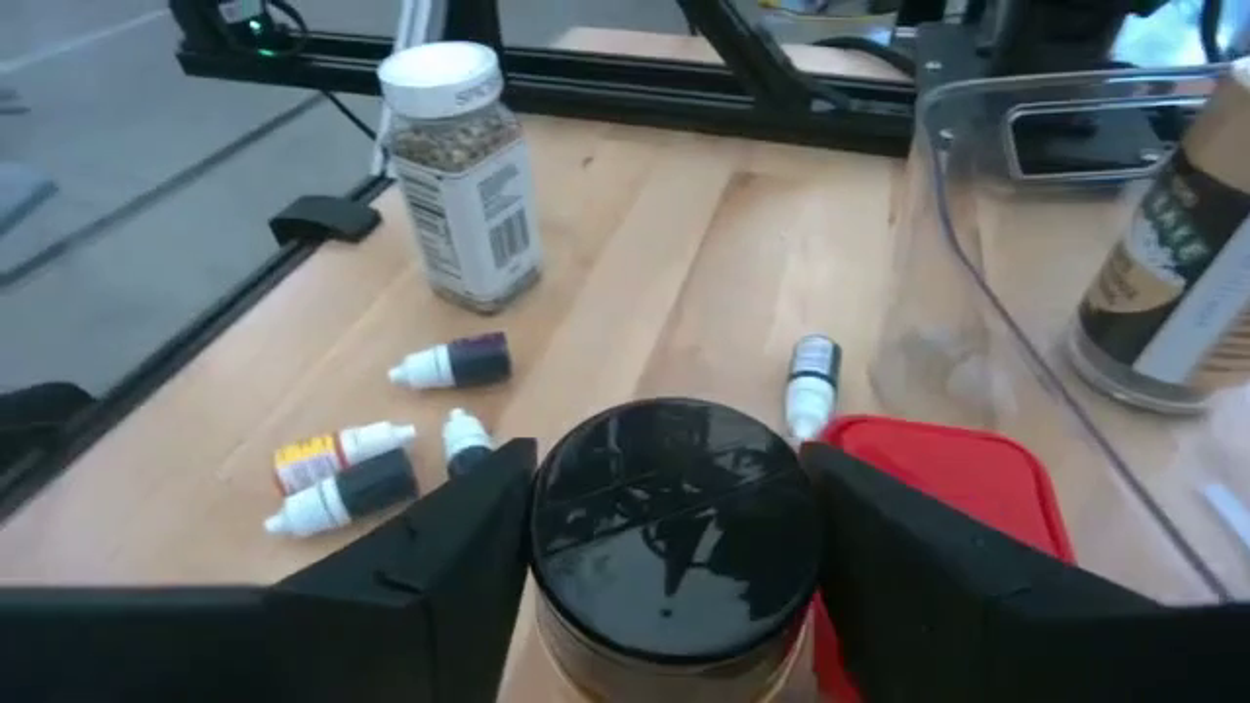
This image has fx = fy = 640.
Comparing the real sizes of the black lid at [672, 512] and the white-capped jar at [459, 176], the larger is the white-capped jar.
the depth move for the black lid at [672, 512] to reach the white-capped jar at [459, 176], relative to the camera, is farther
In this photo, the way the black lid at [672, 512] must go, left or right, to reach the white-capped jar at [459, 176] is left.
